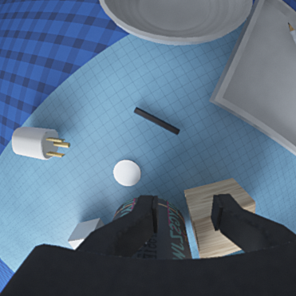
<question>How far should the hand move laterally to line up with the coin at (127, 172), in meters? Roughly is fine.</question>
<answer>0.05 m to the left or so.</answer>
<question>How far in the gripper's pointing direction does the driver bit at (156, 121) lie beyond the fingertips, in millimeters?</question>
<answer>Approximately 45 mm.</answer>
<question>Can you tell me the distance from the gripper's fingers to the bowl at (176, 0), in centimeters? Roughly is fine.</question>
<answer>17 cm from the fingertips.</answer>
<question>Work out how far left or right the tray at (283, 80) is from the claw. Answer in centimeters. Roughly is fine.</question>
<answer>Maybe 10 cm to the right.</answer>
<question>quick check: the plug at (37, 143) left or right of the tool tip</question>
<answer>It's left for the plug at (37, 143).</answer>
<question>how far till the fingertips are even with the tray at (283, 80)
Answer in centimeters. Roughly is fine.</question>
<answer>5 cm in the pointing direction.</answer>
